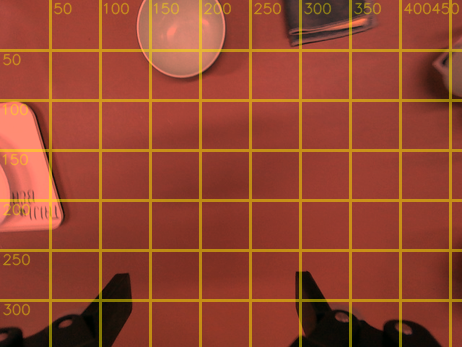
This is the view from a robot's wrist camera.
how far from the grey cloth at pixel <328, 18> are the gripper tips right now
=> 41.3 cm
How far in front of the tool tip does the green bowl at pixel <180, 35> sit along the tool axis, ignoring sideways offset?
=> 32.1 cm
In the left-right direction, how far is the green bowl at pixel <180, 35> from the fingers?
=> 7.1 cm to the left
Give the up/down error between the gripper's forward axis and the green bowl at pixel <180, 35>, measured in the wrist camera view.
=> 25.2 cm up
